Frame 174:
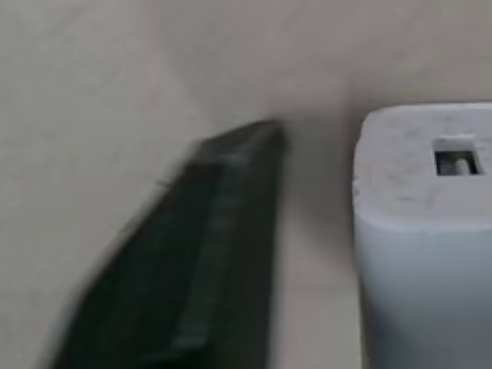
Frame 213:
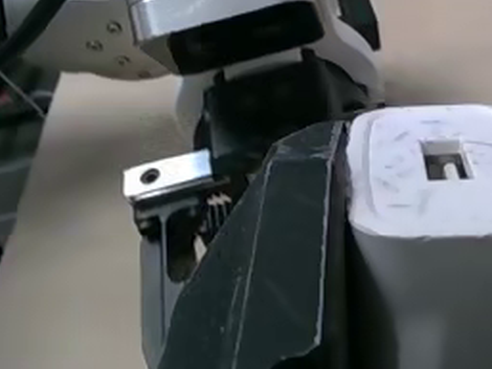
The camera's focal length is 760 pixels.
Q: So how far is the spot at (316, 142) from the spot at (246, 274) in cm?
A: 2.3 centimetres
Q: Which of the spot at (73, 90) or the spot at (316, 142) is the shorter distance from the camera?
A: the spot at (316, 142)
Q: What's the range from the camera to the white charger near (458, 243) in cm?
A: 6.7 centimetres
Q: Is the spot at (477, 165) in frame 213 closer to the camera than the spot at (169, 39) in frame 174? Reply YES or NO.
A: YES
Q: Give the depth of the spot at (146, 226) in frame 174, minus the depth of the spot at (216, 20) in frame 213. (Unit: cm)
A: -9.2 centimetres
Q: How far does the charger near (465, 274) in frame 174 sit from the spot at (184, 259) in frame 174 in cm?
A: 2.9 centimetres
